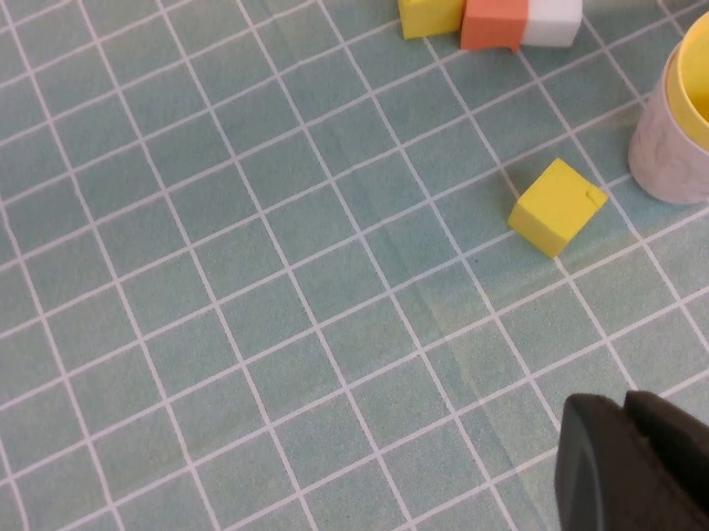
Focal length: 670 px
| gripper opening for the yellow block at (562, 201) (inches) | 1.8 |
